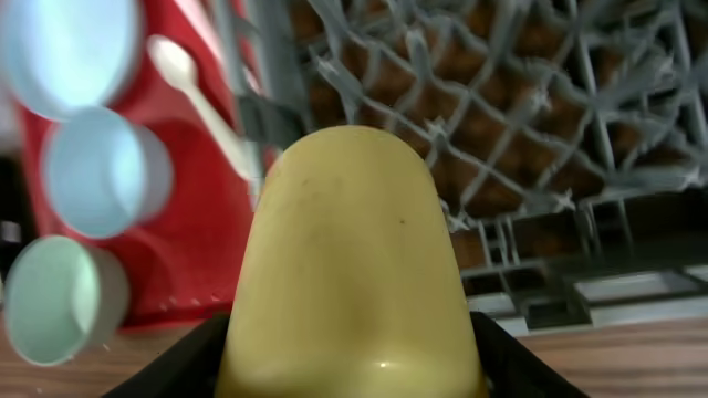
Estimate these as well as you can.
how far behind point x=237, y=355, depth-wise, is point x=547, y=269?
1: 9.7 centimetres
2: 17.3 centimetres
Answer: 2: 17.3 centimetres
What is the range offset of point x=599, y=254 behind point x=383, y=260?
1: 16.2 centimetres
2: 3.5 centimetres
3: 7.5 centimetres
4: 1.6 centimetres
Answer: 1: 16.2 centimetres
Along the viewing direction, how far away is point x=480, y=239?
1: 14.2 centimetres
2: 7.7 centimetres
3: 48.7 centimetres
4: 26.3 centimetres
Answer: 4: 26.3 centimetres
Point x=19, y=248 or point x=319, y=30: which one is nearer the camera?
1: point x=19, y=248
2: point x=319, y=30
Answer: 2: point x=319, y=30
